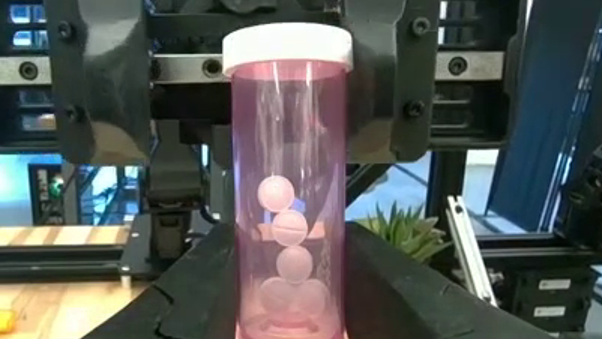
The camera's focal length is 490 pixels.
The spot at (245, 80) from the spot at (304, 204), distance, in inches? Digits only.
1.1
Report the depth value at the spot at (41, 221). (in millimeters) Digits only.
2279
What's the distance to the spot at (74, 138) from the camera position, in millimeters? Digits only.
134
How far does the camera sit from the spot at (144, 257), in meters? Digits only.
0.612
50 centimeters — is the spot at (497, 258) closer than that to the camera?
nope
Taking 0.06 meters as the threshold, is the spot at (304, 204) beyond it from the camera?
yep
